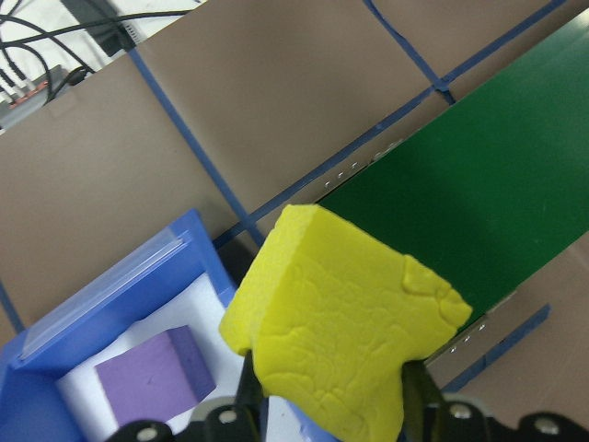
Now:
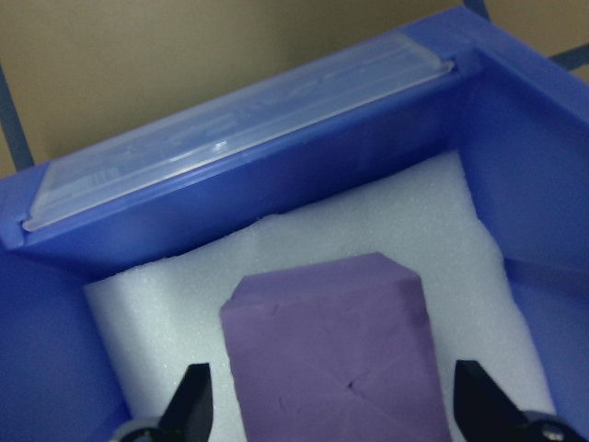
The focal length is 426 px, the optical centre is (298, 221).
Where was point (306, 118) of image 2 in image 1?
[128, 278]
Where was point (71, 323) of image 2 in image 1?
[49, 399]
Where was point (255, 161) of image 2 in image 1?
[111, 302]
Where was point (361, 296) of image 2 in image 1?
[147, 344]
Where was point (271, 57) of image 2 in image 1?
[133, 242]
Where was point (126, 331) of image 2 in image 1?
[79, 398]
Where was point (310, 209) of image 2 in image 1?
[155, 314]
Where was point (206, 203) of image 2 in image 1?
[98, 325]
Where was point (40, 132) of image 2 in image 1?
[26, 312]
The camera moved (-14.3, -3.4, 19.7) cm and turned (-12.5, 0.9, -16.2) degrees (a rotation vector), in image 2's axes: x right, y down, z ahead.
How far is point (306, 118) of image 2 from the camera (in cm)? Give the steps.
Match in image 1: (128, 278)
Lens distortion: small
With the camera's turn undone = (128, 278) rotated by (12.5, -0.9, 16.2) degrees = (123, 135)
Disparity in x = 123 - 306 = -183 px
Pixels from centre = 123 - 298 = -175 px
Depth = (focal length · move right - pixels from centre · move ahead) / disparity = (426 · (-14.3) - (-175) · 19.7) / (-183) = (-6091.8 - (-3447.5)) / (-183) = -2644.3 / (-183) = 14.4 cm
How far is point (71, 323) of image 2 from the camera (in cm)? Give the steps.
Match in image 1: (49, 399)
Lens distortion: small
With the camera's turn undone = (49, 399) rotated by (12.5, -0.9, 16.2) degrees = (26, 227)
Disparity in y = 227 - 323 = -96 px
Pixels from centre = 227 - 221 = 6 px
Depth = (focal length · move down - pixels from centre · move ahead) / disparity = (426 · (-3.4) - 6 · 19.7) / (-96) = (-1448.4 - 118.2) / (-96) = -1566.6 / (-96) = 16.3 cm
